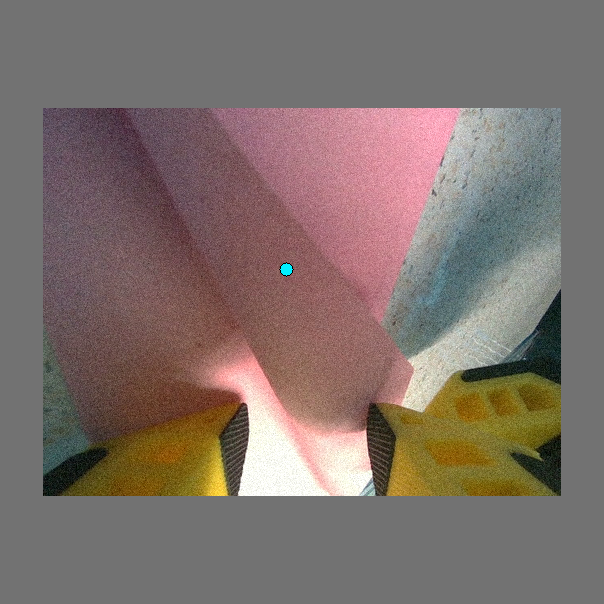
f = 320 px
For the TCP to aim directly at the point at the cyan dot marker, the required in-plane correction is 0cm to the left and 5cm up.
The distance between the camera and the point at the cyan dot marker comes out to 7cm.
